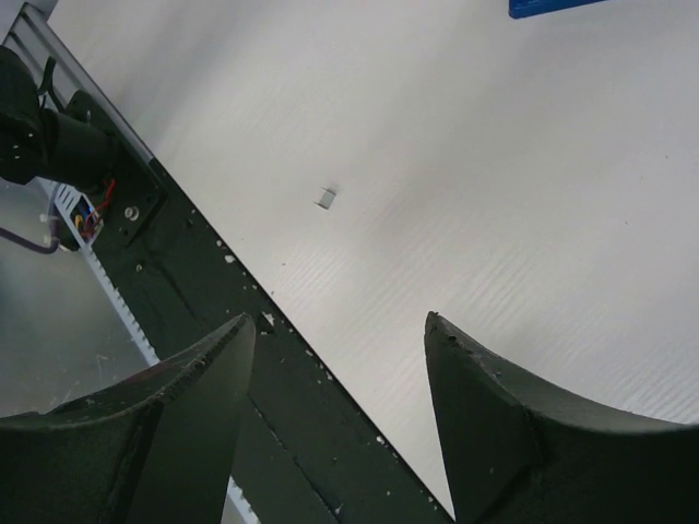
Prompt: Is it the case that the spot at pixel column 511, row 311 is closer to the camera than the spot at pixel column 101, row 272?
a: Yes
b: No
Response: a

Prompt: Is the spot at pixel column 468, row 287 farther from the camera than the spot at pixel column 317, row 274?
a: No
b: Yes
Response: a

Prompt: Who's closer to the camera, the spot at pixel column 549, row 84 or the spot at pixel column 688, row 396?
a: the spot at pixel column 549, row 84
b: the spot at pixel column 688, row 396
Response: b

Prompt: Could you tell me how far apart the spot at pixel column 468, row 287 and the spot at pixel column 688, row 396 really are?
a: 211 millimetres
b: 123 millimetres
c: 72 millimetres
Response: b

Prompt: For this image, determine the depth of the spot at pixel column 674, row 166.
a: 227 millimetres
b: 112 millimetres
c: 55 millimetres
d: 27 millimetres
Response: a

